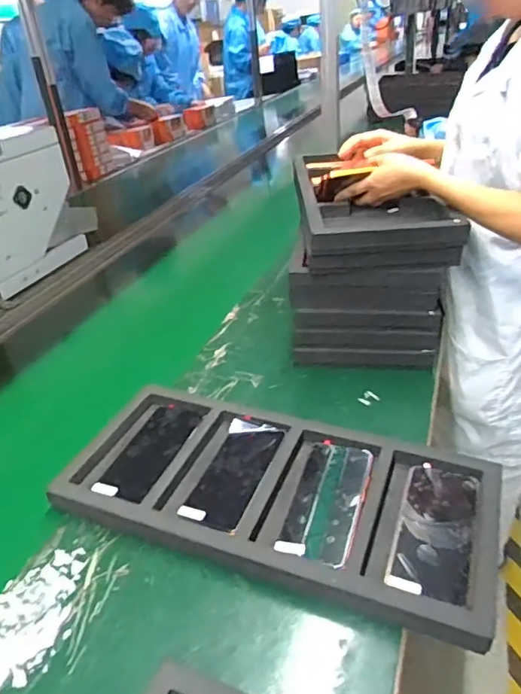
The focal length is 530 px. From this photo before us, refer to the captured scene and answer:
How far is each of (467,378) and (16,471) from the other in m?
0.835

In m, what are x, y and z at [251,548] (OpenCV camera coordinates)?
(-0.009, 0.207, 0.544)

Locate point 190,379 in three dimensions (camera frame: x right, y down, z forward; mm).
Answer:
(-111, 52, 843)

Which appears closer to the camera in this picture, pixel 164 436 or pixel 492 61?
pixel 164 436

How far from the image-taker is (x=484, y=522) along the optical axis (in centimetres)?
55.1

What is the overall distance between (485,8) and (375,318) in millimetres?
469

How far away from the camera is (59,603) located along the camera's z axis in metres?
0.533

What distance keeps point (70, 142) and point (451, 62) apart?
1.696 meters

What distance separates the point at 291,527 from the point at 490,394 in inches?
21.80

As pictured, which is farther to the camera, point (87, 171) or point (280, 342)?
point (87, 171)

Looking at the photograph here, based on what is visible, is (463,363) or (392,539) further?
(463,363)

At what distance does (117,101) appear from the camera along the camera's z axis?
102.69 inches

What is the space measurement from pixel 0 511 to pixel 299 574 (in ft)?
2.037

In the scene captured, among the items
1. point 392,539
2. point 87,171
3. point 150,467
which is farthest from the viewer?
point 87,171

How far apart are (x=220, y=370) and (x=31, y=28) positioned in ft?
5.023

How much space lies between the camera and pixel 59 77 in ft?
7.685

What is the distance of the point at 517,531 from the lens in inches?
55.19

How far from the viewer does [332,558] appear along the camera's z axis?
529 millimetres

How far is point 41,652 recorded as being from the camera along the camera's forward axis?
1.613ft

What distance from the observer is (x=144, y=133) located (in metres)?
2.649

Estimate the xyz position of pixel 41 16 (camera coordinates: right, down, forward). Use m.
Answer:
(-0.900, -1.361, 2.180)

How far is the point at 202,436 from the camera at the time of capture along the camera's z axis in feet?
2.258

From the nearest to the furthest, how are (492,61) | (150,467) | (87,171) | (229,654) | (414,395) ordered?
(229,654) → (150,467) → (414,395) → (492,61) → (87,171)
